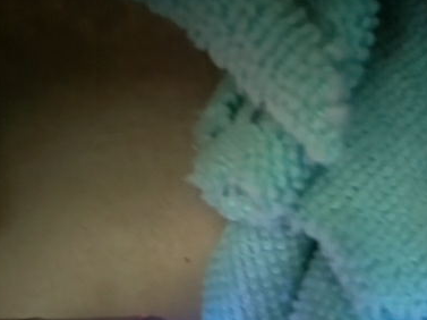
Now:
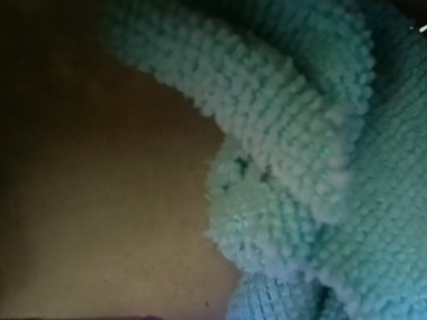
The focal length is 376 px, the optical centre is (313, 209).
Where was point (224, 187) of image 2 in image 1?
[213, 134]
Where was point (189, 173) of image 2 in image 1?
[179, 121]
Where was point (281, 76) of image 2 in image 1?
[280, 6]
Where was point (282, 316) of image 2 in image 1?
[264, 270]
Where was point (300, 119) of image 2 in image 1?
[298, 51]
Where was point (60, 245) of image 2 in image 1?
[39, 187]
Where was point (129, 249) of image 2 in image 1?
[111, 196]
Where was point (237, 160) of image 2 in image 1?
[228, 104]
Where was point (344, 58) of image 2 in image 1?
out of view
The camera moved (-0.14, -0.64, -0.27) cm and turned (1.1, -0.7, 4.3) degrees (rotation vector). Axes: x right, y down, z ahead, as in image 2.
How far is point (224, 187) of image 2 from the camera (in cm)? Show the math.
Match in image 1: (213, 134)
Lens distortion: small
Corrected for the turn = (213, 134) rotated by (-1.1, 0.7, -4.3) degrees = (213, 149)
Disparity in y = 149 - 187 = -38 px
Pixels from centre = 149 - 209 = -60 px
Depth = (focal length * move down - pixels from centre * move ahead) / disparity = (376 * (-0.64) - (-60) * (-0.27)) / (-38) = (-240.64 - 16.2) / (-38) = -256.84 / (-38) = 6.8 cm
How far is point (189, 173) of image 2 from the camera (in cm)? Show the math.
Match in image 1: (179, 121)
Lens distortion: small
Corrected for the turn = (179, 121) rotated by (-1.1, 0.7, -4.3) degrees = (179, 139)
Disparity in y = 139 - 173 = -34 px
Pixels from centre = 139 - 209 = -70 px
Depth = (focal length * move down - pixels from centre * move ahead) / disparity = (376 * (-0.64) - (-70) * (-0.27)) / (-34) = (-240.64 - 18.9) / (-34) = -259.54 / (-34) = 7.6 cm
